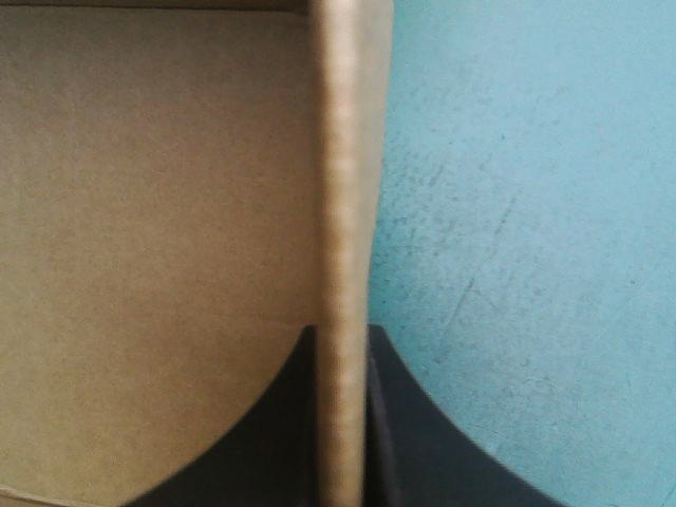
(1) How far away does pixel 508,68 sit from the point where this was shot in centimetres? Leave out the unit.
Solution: 31.8
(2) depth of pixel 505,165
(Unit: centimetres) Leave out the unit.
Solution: 30.9
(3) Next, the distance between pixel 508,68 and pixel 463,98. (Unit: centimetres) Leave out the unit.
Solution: 3.3
